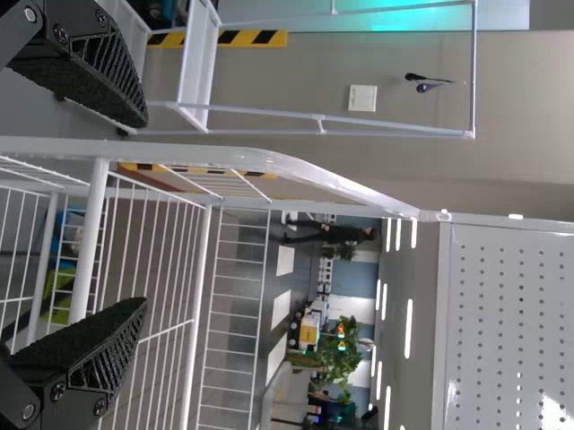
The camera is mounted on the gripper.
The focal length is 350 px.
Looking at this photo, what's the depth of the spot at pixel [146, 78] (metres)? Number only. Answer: 1.80
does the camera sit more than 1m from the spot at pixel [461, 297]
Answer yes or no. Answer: no
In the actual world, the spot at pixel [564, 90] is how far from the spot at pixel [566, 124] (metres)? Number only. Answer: 0.15
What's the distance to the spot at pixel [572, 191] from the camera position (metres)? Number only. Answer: 1.48
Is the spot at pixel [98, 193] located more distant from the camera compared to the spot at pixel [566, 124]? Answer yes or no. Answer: no
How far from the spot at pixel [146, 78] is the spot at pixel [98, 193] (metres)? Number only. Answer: 1.74
